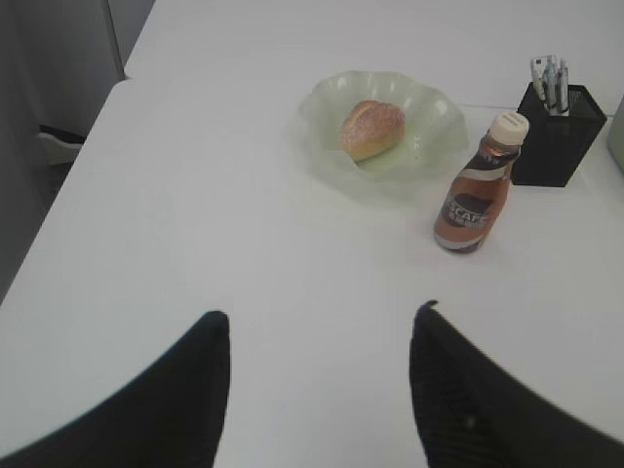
How far does the camera sit from the surface at (285,138), in cm? Digits only.
=> 66.0
does the surface at (449,150) sit further than 100 cm away from the lens
Answer yes or no.
=> No
Depth reading at the surface at (34,156), in cm? Digits only.
=> 158.2
